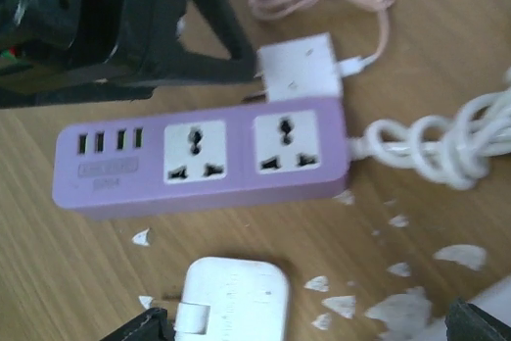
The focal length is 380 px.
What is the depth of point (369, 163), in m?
0.231
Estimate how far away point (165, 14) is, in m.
0.116
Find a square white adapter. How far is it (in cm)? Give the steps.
Location: (231, 318)
Edges: (176, 319), (283, 331)
Span in the image = sqrt((283 - 176)^2 + (331 - 319)^2) = 108 px
Actual span: about 5.6 cm
Distance = focal length * actual span / span in the image = 380 * 5.6 / 108 = 19.7 cm
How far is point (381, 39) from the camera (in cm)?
23.5
